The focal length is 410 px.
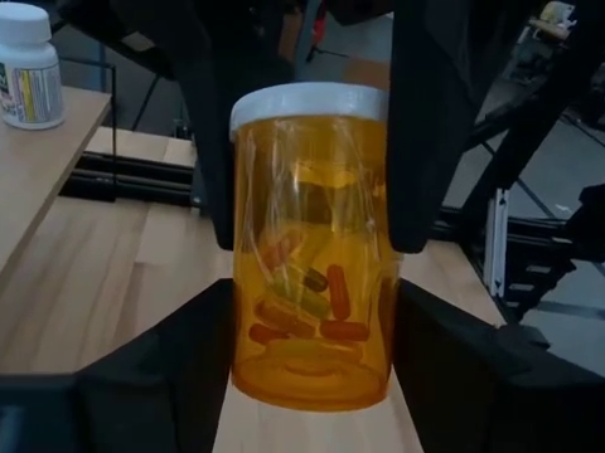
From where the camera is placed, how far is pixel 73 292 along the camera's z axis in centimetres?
40.4

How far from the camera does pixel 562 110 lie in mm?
531

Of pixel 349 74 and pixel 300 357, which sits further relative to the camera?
pixel 349 74

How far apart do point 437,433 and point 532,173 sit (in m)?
3.579

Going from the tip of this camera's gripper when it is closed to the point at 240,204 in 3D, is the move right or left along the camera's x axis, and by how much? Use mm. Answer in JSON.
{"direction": "left", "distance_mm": 17}

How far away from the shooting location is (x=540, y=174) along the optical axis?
10.514 ft

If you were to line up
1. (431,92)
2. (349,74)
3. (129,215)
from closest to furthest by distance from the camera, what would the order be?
(431,92) → (129,215) → (349,74)

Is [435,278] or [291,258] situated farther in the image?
[435,278]

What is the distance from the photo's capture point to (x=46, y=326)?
36.6 centimetres

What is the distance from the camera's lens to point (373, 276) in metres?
0.087

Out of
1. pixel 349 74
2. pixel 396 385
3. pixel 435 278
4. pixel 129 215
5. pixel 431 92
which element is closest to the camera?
pixel 431 92

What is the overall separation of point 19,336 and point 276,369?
0.371 metres

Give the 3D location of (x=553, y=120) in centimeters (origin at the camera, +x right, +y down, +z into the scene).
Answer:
(32.0, -13.6, 53.9)

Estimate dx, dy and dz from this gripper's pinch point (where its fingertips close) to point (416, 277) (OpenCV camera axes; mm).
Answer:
(153, 50, 463)

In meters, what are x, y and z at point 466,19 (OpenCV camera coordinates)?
(0.030, -0.038, 0.076)

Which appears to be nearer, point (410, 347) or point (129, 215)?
point (410, 347)

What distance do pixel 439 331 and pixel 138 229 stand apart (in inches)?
18.91

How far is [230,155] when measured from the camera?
0.341 feet

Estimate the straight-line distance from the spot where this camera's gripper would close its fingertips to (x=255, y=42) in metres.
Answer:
0.079

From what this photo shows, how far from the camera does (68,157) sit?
33.3cm

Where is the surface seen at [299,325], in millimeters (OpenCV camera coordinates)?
(-1, 21, 85)

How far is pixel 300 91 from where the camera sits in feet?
0.276

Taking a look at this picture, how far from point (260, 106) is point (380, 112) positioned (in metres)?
0.025

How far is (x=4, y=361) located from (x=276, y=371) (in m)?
0.360

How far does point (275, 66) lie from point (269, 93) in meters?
0.050

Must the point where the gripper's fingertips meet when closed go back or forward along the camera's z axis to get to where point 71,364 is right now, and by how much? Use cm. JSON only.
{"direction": "forward", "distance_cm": 23.6}

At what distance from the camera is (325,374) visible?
0.087 meters
